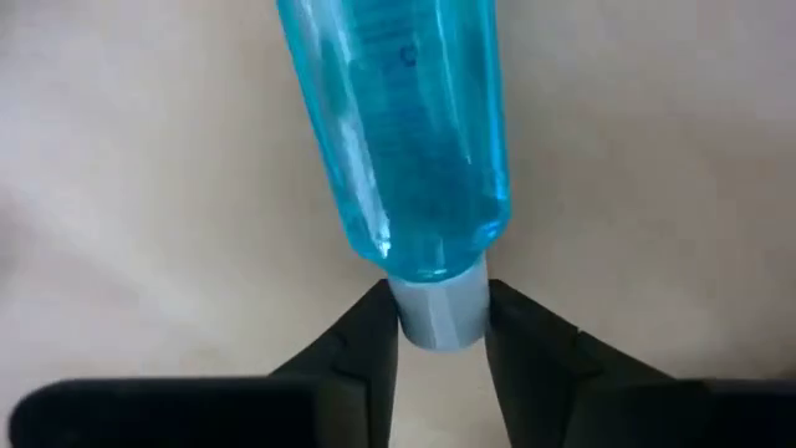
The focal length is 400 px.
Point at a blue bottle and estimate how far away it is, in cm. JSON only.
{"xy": [404, 137], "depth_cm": 6.8}
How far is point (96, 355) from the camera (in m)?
0.15
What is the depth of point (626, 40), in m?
0.08
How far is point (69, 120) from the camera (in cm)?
10.5
